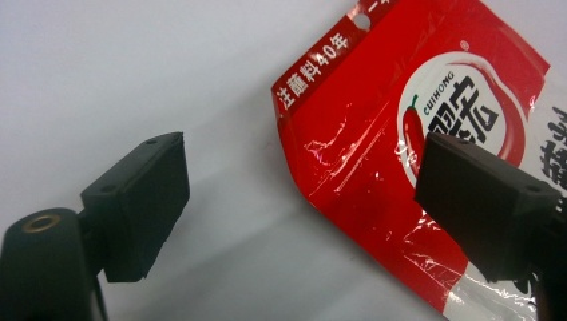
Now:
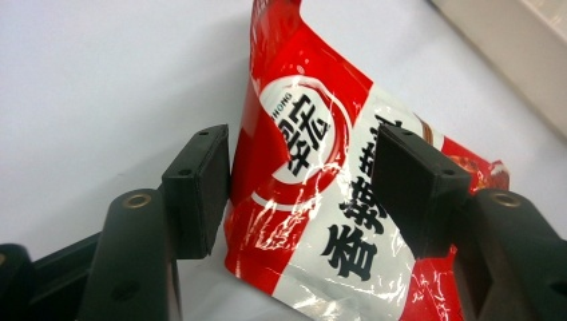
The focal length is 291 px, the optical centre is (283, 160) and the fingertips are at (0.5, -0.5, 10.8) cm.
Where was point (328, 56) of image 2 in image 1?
[499, 31]
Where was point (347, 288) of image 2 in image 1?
out of view
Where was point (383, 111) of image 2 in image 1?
[561, 102]
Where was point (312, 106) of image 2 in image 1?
[475, 91]
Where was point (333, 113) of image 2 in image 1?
[502, 101]
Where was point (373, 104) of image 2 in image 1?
[550, 94]
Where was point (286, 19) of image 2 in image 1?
out of view
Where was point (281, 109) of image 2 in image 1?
[442, 90]
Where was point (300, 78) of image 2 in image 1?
[464, 55]
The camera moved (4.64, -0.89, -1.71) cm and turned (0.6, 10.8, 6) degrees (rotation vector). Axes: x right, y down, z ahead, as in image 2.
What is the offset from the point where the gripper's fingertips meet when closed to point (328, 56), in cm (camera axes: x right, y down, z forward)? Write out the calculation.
Match in image 1: (499, 31)
Lens distortion: small
With the camera's turn undone = (499, 31) rotated by (-0.6, -10.8, -6) degrees = (411, 31)
Parallax in x = 411 - 328 = 83 px
Pixels from centre = 411 - 283 = 128 px
Depth = (focal length * move right - pixels from centre * move ahead) / parallax = (291 * 4.64 - 128 * (-1.71)) / 83 = (1350.24 - (-218.88)) / 83 = 1569.12 / 83 = 18.9 cm
Right of the camera = (x - centre x) * depth / focal length = (328 - 283) * 18.9 / 291 = 2.9 cm
Down from the camera = (y - centre y) * depth / focal length = (56 - 160) * 18.9 / 291 = -6.8 cm
Offset = (right, down, depth) - fingertips = (2.9, -6.8, 18.9) - (0.5, -0.5, 10.8) = (2.4, -6.3, 8.1) cm
Would the fingertips close on that exact spot? no
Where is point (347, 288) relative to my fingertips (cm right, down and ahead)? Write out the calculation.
Match in image 1: out of view, so can't triangulate
Depth: about 13.6 cm
Right of the camera = (x - centre x) * depth / focal length = (347 - 283) * 13.6 / 291 = 3.0 cm
Down from the camera = (y - centre y) * depth / focal length = (288 - 160) * 13.6 / 291 = 6.0 cm
Offset = (right, down, depth) - fingertips = (3.0, 6.0, 13.6) - (0.5, -0.5, 10.8) = (2.5, 6.5, 2.8) cm
Would the fingertips close on that exact spot? no
